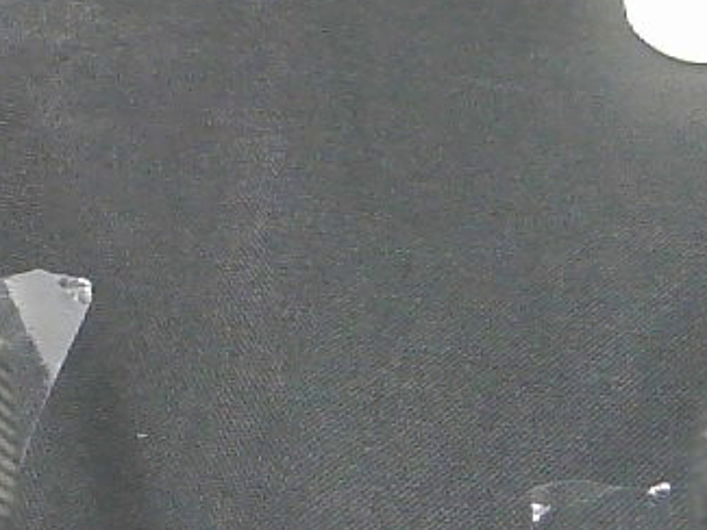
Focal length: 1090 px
> how far between the black table cloth at pixel (314, 51) and pixel (25, 157)
I need it in mm.
A straight line from the black table cloth at pixel (314, 51) to pixel (25, 157) would be 135 millimetres long.
> Range to the black table cloth at pixel (314, 51)? I need it in mm.
The camera is separated from the black table cloth at pixel (314, 51) by 490 millimetres.
> How far away does pixel (257, 418) sit from the point where this was shot? I need it in mm.
The range from the camera to pixel (257, 418) is 395 millimetres.
> Need the farther of pixel (329, 357) and pixel (68, 7) from the camera.
Between pixel (68, 7) and pixel (329, 357), the one that lies farther from the camera is pixel (68, 7).
> Find the distance between pixel (331, 366) and the camera. I need it in mm.
The camera sees pixel (331, 366) at a depth of 405 millimetres.
> Camera-to-pixel (534, 478) range? I need it in mm.
Looking through the camera, pixel (534, 478) is about 382 millimetres away.
